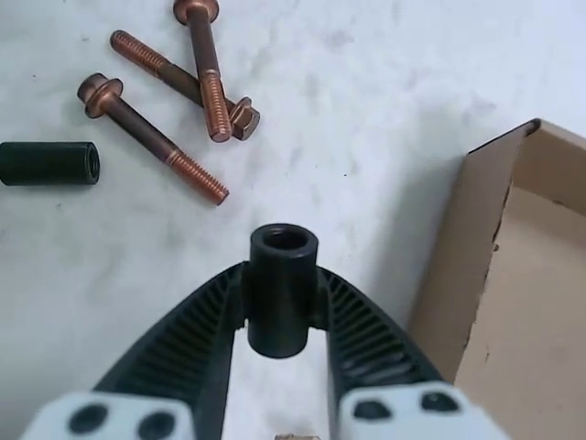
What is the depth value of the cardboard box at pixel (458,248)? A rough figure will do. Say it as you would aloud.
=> nineteen centimetres
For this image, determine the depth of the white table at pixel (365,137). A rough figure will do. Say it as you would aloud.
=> twenty-one centimetres
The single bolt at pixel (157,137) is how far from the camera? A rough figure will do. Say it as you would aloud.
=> eighteen centimetres
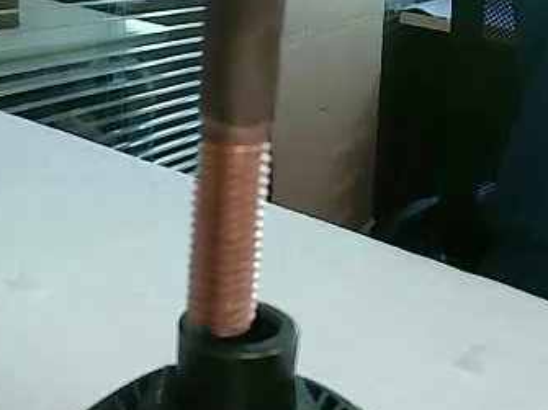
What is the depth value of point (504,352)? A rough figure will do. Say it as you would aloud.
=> forty-two centimetres
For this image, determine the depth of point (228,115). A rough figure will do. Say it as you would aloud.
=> eleven centimetres
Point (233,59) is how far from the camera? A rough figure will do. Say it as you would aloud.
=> ten centimetres
